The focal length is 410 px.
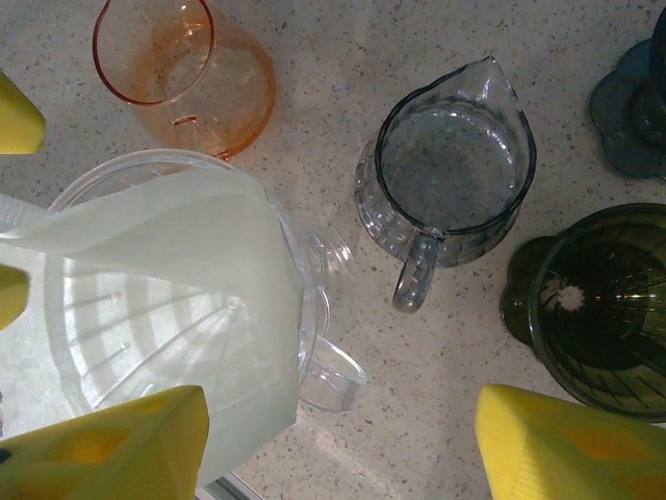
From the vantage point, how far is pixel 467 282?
0.286 meters

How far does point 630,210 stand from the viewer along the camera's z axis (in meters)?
0.197

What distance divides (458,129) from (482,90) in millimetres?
87

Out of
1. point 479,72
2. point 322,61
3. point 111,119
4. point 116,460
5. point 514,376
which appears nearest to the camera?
point 116,460

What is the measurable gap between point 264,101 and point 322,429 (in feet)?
0.816

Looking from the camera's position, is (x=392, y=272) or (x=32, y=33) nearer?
(x=392, y=272)

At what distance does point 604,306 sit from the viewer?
0.869 ft

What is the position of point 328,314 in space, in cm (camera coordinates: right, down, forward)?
(-0.5, 4.4, 30.0)

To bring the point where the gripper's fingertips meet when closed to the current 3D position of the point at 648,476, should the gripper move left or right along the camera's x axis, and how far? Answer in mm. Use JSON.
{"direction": "right", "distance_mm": 43}

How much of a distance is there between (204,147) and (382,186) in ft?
0.576

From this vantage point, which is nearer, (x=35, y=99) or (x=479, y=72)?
(x=479, y=72)

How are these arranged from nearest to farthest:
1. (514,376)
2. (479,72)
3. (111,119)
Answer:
1. (479,72)
2. (514,376)
3. (111,119)

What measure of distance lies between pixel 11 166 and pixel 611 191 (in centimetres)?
46.5

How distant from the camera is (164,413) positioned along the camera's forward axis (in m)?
0.076

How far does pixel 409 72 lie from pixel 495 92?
0.112 meters

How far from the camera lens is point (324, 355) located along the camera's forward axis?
0.980 feet

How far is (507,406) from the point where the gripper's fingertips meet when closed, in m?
0.036

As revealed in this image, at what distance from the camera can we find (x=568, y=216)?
27.8 cm

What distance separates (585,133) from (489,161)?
6.6 cm

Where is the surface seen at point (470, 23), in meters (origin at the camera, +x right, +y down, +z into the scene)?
(0.098, -0.165, 0.289)

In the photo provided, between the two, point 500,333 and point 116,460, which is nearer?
point 116,460

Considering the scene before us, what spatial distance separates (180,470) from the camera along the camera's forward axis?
80mm

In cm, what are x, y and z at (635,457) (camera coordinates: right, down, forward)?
(4.6, 3.1, 6.1)

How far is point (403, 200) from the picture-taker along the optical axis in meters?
0.293

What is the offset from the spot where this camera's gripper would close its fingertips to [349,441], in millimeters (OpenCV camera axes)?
(9, 101, 202)

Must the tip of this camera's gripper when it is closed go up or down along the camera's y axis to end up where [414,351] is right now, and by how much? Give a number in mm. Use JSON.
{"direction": "down", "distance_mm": 35}

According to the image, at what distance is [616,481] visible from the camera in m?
0.055
